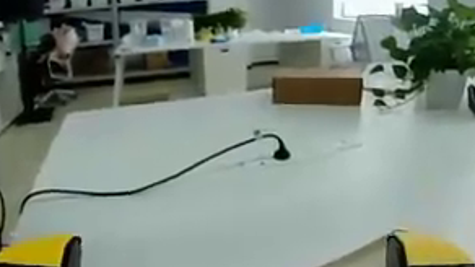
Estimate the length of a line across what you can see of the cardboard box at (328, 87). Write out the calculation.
Actual size ~ 29.3 cm
Edge pixels: (274, 87), (361, 87)
Size in the image = 361 - 274 = 87 px
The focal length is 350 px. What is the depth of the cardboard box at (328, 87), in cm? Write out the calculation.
Distance from the camera = focal length * actual size / size in the image = 350 * 29.3 / 87 = 117.9 cm
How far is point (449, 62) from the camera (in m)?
0.985
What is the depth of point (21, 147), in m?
2.946
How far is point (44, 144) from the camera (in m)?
3.071
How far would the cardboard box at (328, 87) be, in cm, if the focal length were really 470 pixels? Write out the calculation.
Distance from the camera = focal length * actual size / size in the image = 470 * 29.3 / 87 = 158.3 cm
